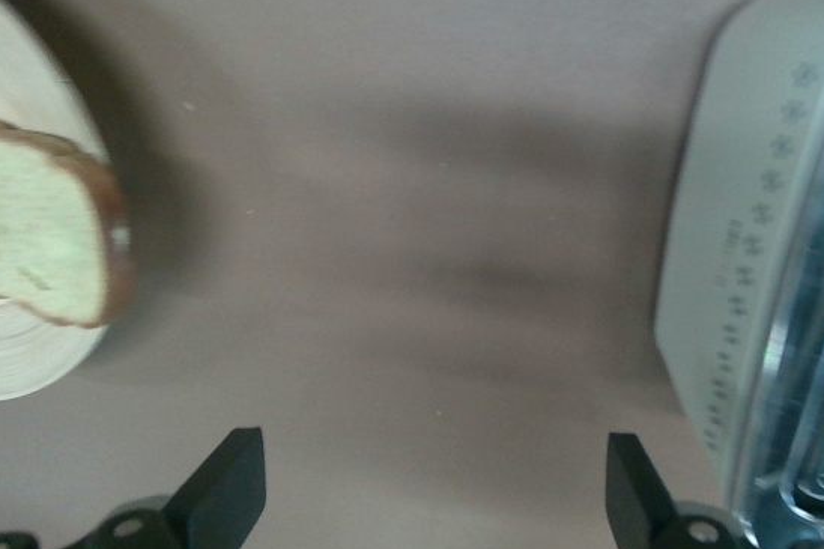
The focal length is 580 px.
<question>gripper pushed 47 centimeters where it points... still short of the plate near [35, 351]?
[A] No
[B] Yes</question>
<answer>[A]</answer>
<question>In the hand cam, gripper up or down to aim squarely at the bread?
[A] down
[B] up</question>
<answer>[B]</answer>
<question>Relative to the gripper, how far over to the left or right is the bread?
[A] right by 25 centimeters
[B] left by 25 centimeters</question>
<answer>[B]</answer>
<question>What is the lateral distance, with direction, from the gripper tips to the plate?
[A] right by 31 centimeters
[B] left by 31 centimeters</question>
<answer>[B]</answer>
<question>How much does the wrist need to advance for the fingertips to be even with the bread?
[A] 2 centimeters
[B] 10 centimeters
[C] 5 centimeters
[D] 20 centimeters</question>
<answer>[D]</answer>
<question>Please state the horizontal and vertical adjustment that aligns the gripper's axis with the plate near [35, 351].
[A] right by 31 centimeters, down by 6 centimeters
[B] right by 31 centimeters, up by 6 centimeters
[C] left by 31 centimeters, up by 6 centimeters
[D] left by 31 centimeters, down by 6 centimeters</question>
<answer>[D]</answer>
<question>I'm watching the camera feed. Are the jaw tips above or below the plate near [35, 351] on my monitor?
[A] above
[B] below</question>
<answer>[B]</answer>
